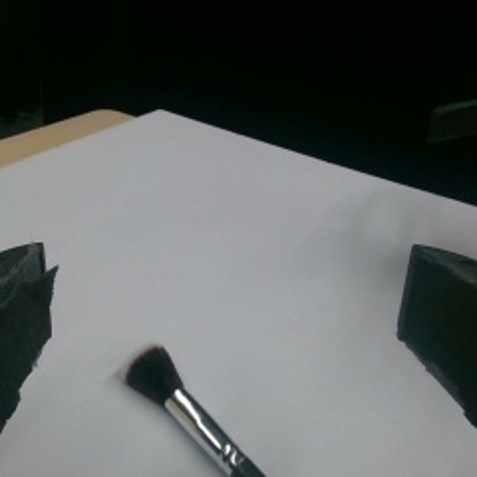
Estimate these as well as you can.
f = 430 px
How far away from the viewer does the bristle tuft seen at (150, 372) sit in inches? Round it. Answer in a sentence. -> From where the picture was taken, the bristle tuft seen at (150, 372) is about 9 in away.
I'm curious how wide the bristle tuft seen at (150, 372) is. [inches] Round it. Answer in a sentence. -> For the bristle tuft seen at (150, 372), the width is 1 in.
